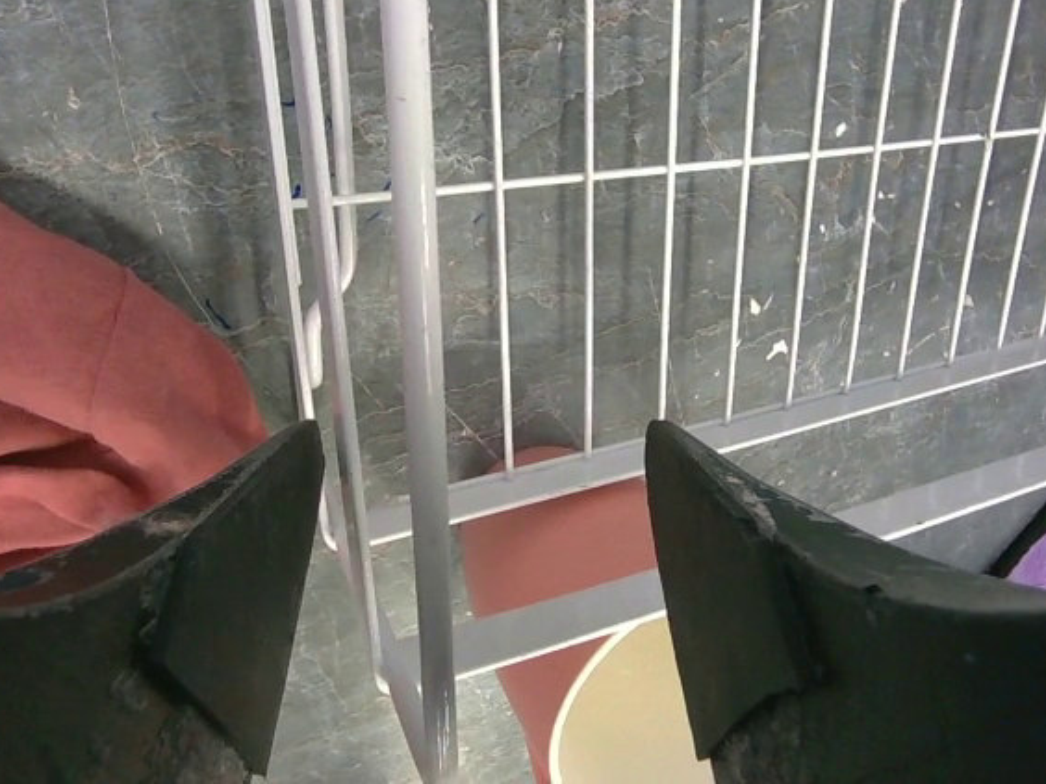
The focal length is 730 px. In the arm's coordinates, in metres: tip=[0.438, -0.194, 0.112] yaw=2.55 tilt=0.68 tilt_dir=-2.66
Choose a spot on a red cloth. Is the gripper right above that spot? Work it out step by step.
Red cloth: pixel (58, 399)
Going straight down, the gripper lands at: (376, 319)
Offset right in the picture ~ -0.083 m
Offset up in the picture ~ 0.002 m
Picture right, in the arm's axes = (cos(yaw), sin(yaw)) = (cos(2.55), sin(2.55)) = (-0.830, 0.558)
Picture up, in the arm's axes = (-sin(yaw), cos(yaw)) = (-0.558, -0.830)
Move = offset right * picture right + offset up * picture up = -0.083 * (-0.830, 0.558) + 0.002 * (-0.558, -0.830) = (0.068, -0.048) m
New position = tip + move = (0.438, -0.194) + (0.068, -0.048) = (0.506, -0.242) m
Length of the move = sqrt(0.068**2 + (-0.048)**2) = 0.083 m
Lined up (within 0.02 m)? 0.083 >= 0.02, so no
